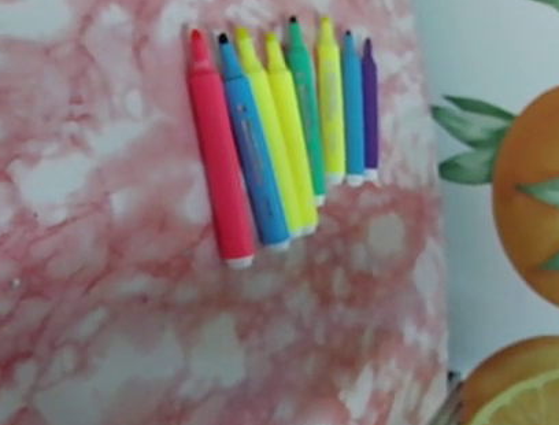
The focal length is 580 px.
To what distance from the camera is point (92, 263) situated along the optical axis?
229mm

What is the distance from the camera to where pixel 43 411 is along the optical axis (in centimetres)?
20.3

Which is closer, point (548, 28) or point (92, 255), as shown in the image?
point (92, 255)

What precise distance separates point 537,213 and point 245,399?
1.546 ft

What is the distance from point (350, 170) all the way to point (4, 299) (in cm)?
27.2

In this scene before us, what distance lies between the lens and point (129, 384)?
0.242 metres

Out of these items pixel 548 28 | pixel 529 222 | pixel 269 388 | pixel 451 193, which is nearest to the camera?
pixel 269 388

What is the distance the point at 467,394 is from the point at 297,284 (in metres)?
0.465

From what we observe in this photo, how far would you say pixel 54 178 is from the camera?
21.5cm

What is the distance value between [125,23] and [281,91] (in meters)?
0.113

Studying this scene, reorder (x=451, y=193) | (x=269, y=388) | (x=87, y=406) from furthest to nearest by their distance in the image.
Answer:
(x=451, y=193) → (x=269, y=388) → (x=87, y=406)

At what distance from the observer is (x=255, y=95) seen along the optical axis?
31.6 cm

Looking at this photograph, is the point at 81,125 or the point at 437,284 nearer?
the point at 81,125

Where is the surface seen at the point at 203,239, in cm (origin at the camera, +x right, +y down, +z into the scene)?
(-3.8, 1.3, 29.0)

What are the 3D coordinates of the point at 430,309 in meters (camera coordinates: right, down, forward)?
(0.163, 0.097, 0.595)

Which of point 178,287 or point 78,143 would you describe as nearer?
point 78,143

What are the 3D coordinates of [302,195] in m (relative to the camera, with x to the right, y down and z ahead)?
(0.014, -0.010, 0.348)

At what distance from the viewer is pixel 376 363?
468 millimetres

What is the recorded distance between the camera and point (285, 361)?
0.350 m

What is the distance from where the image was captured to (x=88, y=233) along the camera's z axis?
228mm

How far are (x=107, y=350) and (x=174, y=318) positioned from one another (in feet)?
0.141

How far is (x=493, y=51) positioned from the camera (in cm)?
63.3
